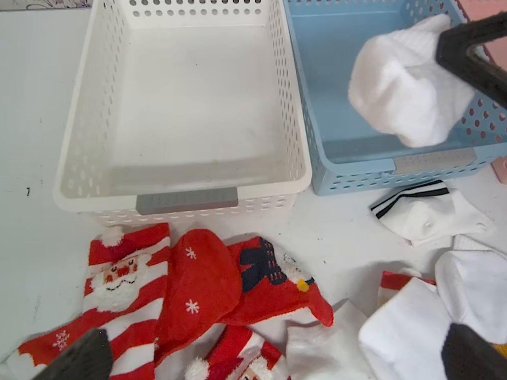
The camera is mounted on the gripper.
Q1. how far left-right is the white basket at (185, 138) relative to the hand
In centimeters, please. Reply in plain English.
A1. 10.7 cm left to line up with the white basket at (185, 138).

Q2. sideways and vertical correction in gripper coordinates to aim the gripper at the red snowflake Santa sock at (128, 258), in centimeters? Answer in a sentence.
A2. Aligning the claw with the red snowflake Santa sock at (128, 258) in gripper coordinates takes 13.8 cm left and 13.5 cm down.

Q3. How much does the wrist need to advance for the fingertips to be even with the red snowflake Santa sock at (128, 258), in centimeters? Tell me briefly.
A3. Still 17.6 cm.

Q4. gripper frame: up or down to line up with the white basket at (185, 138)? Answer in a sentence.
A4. To aim directly at the white basket at (185, 138), the end effector must shift, in its own frame, down.

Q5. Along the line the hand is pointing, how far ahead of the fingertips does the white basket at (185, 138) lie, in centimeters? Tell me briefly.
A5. About 29.3 cm, forward only.

